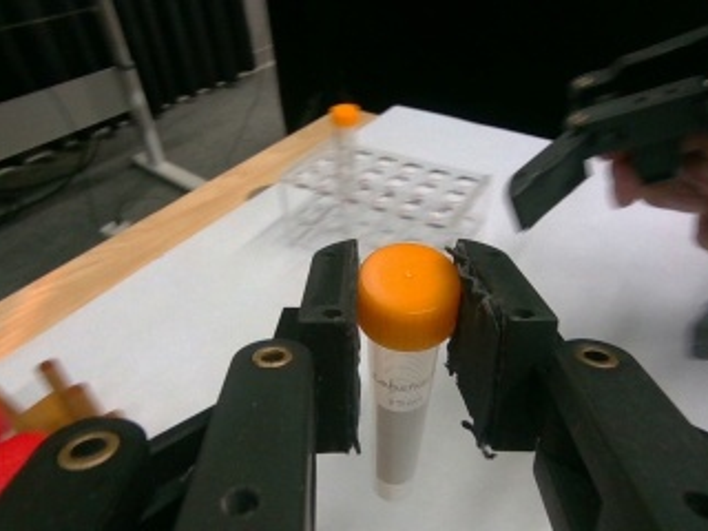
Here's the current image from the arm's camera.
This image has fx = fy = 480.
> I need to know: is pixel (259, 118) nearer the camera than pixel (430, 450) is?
no
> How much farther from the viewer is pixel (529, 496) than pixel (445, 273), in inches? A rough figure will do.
7
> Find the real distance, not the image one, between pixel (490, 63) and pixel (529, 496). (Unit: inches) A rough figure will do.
41
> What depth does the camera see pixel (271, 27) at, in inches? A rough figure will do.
56
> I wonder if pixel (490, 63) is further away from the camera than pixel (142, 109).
no
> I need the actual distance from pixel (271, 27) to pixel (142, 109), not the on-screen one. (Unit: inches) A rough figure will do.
23
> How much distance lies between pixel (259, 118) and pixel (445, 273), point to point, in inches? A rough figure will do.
90
